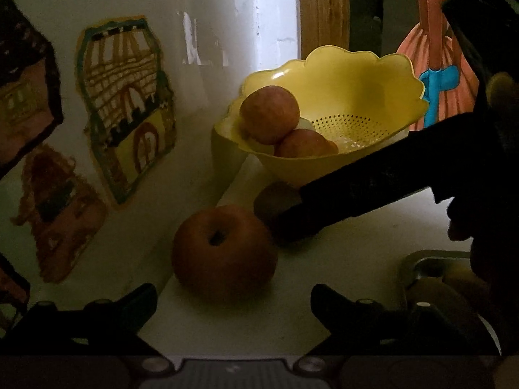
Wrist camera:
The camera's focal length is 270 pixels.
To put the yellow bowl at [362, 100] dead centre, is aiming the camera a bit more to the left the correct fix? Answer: No
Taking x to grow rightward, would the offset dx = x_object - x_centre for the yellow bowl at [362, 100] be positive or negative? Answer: Positive
